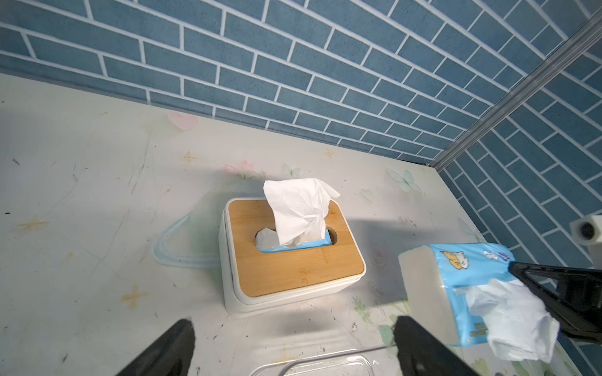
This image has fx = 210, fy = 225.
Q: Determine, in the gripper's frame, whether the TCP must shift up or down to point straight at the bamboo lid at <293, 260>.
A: down
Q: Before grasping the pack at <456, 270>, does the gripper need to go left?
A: no
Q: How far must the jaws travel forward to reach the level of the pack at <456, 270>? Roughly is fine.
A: 5 in
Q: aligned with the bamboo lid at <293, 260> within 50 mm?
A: no
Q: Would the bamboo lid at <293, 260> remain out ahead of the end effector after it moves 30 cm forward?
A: no
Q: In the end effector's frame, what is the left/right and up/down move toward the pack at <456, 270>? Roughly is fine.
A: right by 8 in, down by 4 in
